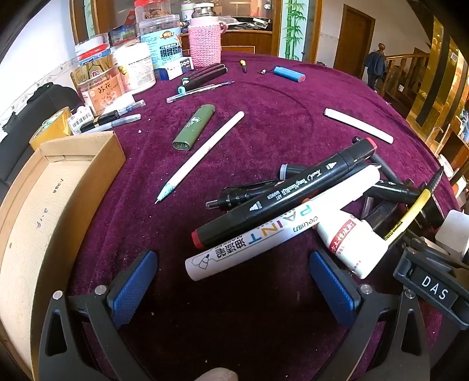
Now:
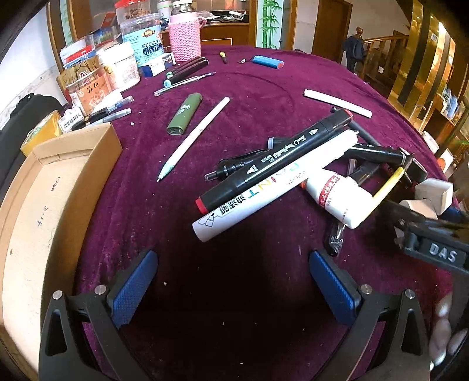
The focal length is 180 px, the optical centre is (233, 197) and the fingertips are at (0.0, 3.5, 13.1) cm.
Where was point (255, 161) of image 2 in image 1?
[261, 196]
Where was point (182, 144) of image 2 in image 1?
[187, 162]
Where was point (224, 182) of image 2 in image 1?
[224, 217]
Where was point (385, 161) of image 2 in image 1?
[403, 201]
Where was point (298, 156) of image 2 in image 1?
[311, 194]
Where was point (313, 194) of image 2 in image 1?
[324, 238]
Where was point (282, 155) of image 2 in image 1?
[292, 191]
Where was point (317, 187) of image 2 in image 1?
[329, 233]
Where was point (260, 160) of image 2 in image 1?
[266, 196]
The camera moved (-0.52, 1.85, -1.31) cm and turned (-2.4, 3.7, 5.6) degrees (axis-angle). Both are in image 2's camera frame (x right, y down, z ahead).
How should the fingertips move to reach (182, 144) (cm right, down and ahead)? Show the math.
In image 1: (187, 162)
Lens distortion: too large to triangulate
Depth ≈ 16.1 cm
Right of the camera ≈ -4.8 cm
Down from the camera ≈ -5.0 cm
Offset = (right, down, depth) − fingertips = (-4.8, -5.0, 16.1) − (0.0, 3.5, 13.1) = (-4.8, -8.5, 3.0) cm
Between the fingers? no
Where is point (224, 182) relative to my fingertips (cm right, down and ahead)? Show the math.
In image 1: (224, 217)
Lens distortion: small
Corrected for the turn = (224, 217) rotated by (2.4, -3.7, -5.6) degrees = (214, 211)
Parallax in y = 211 − 182 = 29 px
Pixels from centre = 211 − 197 = 14 px
Depth = (focal length × move down − pixels from centre × move ahead) / parallax = (180 × 1.85 − 14 × (-1.31)) / 29 = (333 − (-18.34)) / 29 = 351.34 / 29 = 12.1 cm
Right of the camera = (x − centre x) × depth / focal length = (224 − 233) × 12.1 / 180 = -0.6 cm
Down from the camera = (y − centre y) × depth / focal length = (182 − 197) × 12.1 / 180 = -1.0 cm
Offset = (right, down, depth) − fingertips = (-0.6, -1.0, 12.1) − (0.0, 3.5, 13.1) = (-0.6, -4.5, -1.0) cm
Between the fingers? no
